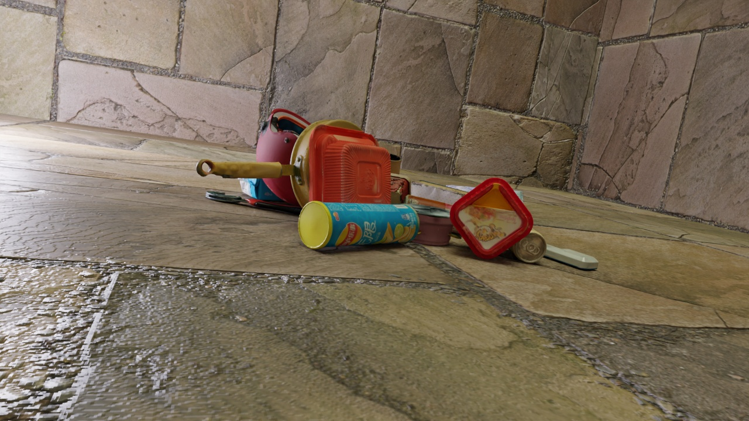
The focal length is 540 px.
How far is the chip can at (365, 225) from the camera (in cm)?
86.2
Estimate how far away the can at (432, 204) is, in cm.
112.9
